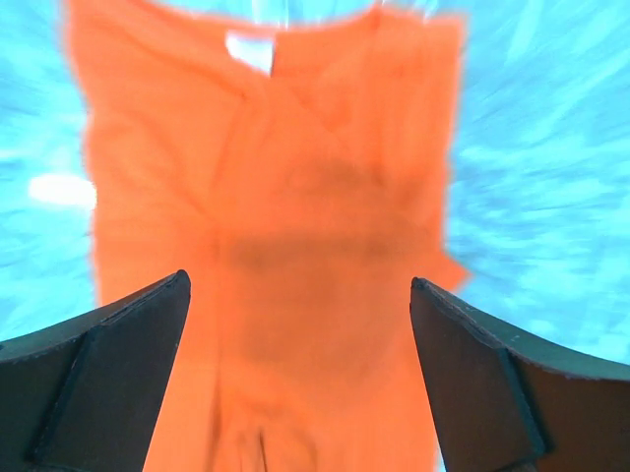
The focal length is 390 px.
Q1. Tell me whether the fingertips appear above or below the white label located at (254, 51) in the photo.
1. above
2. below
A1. 2

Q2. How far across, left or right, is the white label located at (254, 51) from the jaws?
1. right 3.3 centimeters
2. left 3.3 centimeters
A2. 2

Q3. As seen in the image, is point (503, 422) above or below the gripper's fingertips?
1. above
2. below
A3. 2

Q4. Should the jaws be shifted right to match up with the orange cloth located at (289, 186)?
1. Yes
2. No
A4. 2

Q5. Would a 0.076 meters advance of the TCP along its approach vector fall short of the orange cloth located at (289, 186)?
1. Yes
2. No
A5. 1

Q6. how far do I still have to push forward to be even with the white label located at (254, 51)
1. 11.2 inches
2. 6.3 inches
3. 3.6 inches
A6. 2

